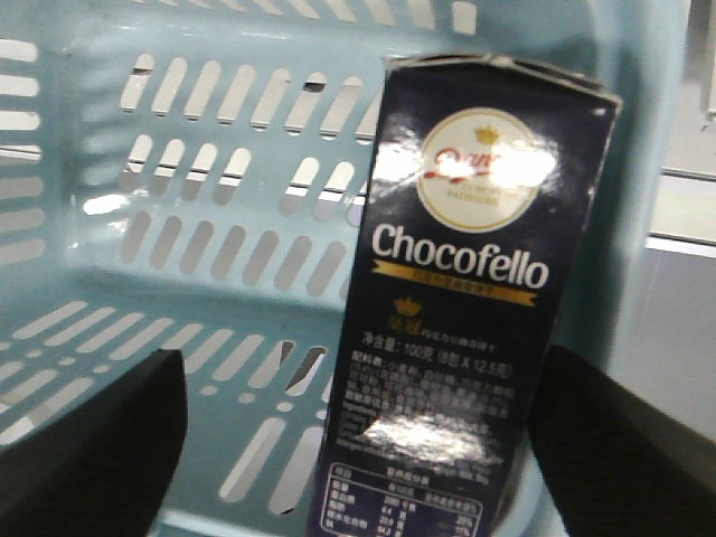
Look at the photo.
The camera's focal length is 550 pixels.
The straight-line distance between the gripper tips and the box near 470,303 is 3.3 centimetres.
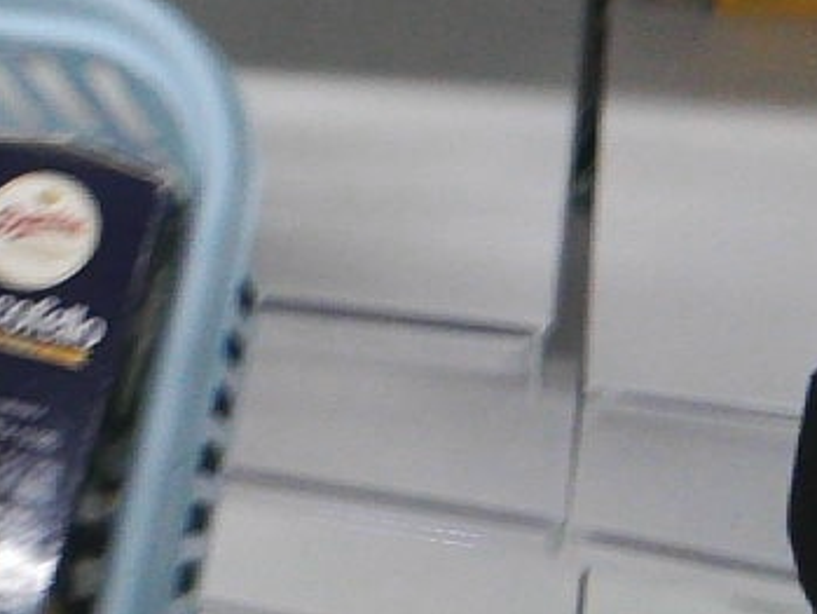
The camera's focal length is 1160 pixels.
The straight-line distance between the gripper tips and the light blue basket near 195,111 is 14.6 centimetres.
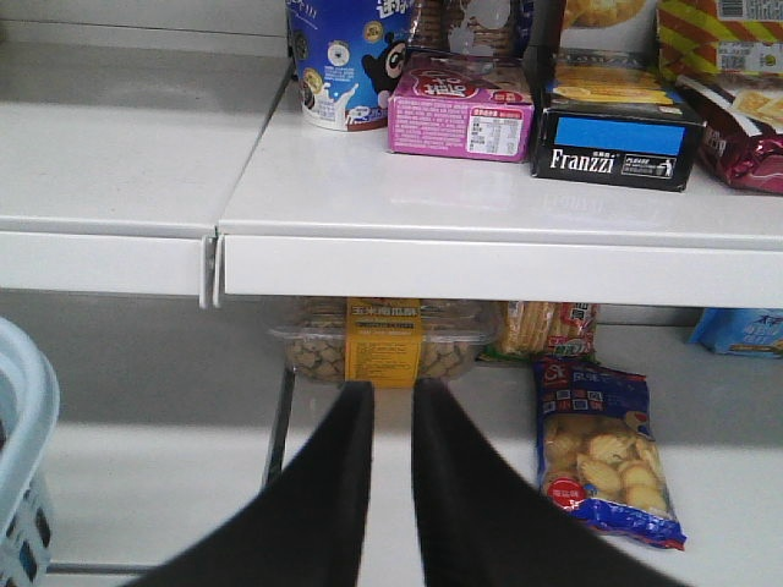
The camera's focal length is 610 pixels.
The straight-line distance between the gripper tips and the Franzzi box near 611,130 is 26.5 centimetres.
